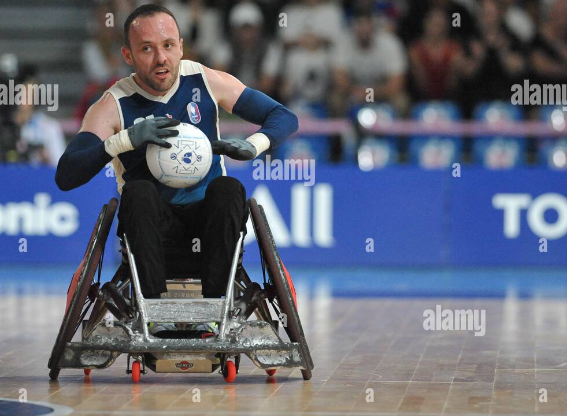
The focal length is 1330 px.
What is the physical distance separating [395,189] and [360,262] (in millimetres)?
851

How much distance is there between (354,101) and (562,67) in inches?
95.3

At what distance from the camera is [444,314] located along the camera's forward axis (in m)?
10.2

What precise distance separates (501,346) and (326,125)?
559 centimetres

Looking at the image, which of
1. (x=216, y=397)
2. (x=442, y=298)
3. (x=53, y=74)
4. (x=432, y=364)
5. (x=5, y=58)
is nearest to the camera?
(x=216, y=397)

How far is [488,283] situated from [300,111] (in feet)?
10.2

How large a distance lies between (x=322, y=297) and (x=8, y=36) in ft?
27.4

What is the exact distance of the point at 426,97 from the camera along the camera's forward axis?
14.8 meters

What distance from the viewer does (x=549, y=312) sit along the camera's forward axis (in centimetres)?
1038

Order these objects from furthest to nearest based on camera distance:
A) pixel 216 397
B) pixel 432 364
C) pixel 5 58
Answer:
pixel 5 58 > pixel 432 364 > pixel 216 397

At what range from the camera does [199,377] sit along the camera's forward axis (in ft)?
23.2

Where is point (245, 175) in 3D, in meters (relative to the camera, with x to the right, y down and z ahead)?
(-0.39, -0.34, 13.69)

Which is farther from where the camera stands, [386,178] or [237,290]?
[386,178]

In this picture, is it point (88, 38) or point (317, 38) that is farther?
point (88, 38)

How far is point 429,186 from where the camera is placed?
1387 centimetres

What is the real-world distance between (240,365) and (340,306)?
328cm

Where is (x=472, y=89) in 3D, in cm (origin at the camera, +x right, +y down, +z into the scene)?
(206, -130, 1453)

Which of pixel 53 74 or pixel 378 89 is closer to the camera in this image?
pixel 378 89

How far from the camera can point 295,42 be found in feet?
49.0

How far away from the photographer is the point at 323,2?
50.5ft

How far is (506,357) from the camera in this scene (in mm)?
7878

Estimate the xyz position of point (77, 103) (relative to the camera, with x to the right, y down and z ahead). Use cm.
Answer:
(-265, -134, 1712)

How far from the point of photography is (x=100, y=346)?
21.5ft
